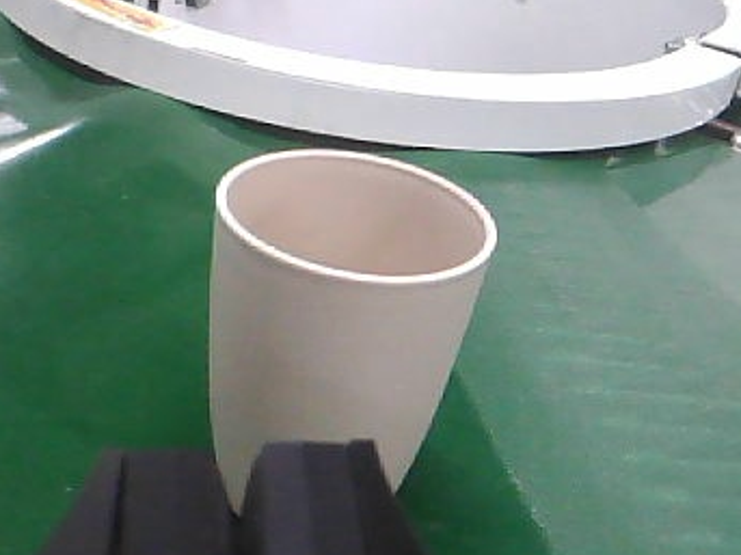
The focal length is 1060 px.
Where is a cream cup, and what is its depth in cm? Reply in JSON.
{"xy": [348, 314], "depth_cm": 26.3}
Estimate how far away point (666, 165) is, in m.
0.626
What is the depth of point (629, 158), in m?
0.625
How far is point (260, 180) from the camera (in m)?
0.313
